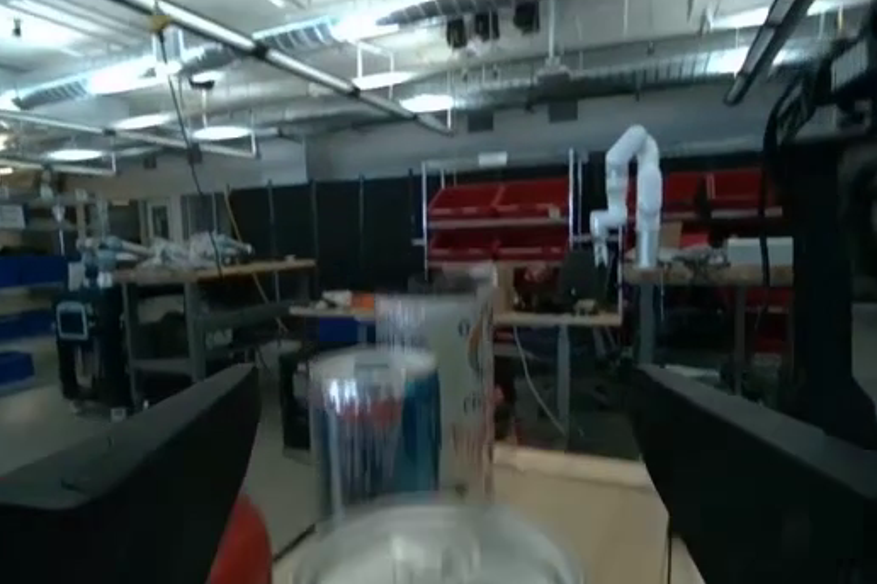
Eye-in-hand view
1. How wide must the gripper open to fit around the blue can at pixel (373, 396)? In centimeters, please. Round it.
approximately 5 cm
